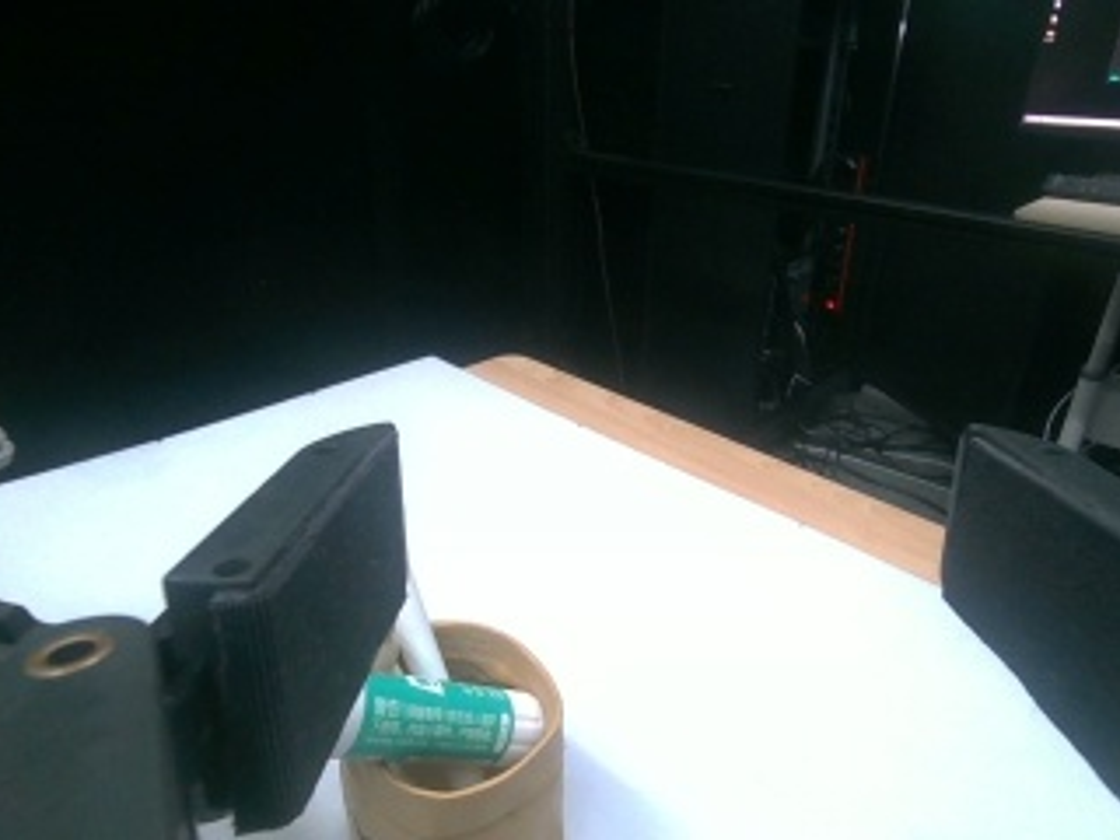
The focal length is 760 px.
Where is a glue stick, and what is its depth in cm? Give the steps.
Location: (418, 719)
Opposite edges: (438, 757), (443, 680)
Size in the image = sqrt((443 - 438)^2 + (757 - 680)^2) = 77 px
True size: about 2.3 cm
Distance = focal length * true size / size in the image = 760 * 2.3 / 77 = 22.7 cm
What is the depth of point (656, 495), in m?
0.519
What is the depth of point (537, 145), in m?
1.508
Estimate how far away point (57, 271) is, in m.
1.075
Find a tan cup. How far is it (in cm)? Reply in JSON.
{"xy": [407, 803], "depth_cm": 22.6}
